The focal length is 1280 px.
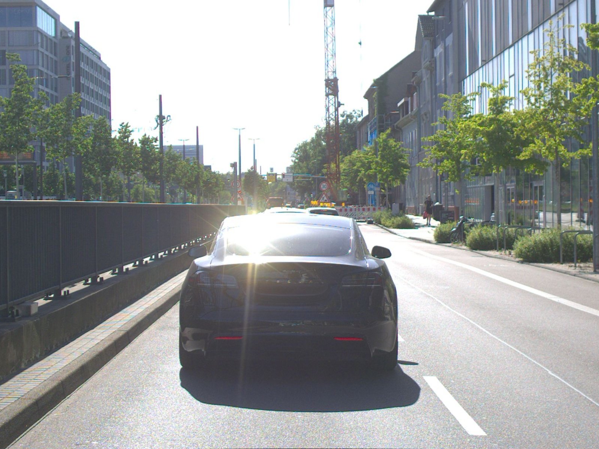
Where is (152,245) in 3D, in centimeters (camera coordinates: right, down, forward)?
(-236, 33, 2050)

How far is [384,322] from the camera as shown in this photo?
10.6 metres

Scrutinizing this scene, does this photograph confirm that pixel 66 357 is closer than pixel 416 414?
No

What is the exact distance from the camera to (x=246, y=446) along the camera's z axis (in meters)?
8.13

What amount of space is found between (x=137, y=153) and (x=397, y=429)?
6629cm

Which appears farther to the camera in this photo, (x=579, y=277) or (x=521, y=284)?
(x=579, y=277)

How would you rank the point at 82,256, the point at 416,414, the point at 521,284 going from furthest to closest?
the point at 521,284, the point at 82,256, the point at 416,414

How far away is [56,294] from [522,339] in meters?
5.62

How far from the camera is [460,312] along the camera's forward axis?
18.5 m

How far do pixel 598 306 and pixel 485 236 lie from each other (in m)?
24.9

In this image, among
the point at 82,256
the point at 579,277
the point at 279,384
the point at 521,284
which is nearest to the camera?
the point at 279,384

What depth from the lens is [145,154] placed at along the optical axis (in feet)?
247

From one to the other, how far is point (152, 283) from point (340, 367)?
8840 millimetres

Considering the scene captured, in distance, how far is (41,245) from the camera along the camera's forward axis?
1194 centimetres

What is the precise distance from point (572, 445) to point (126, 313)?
852cm

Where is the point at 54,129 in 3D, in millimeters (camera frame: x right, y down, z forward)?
(-8692, -3348, 45544)

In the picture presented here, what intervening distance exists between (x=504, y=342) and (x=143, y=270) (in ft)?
21.3

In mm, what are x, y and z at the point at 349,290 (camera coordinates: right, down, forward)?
(405, 541, 10513)

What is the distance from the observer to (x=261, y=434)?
8.57m

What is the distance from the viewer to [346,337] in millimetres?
10388

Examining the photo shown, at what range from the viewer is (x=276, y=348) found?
10.4 metres

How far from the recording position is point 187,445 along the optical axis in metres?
8.11

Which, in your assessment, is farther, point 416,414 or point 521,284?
point 521,284
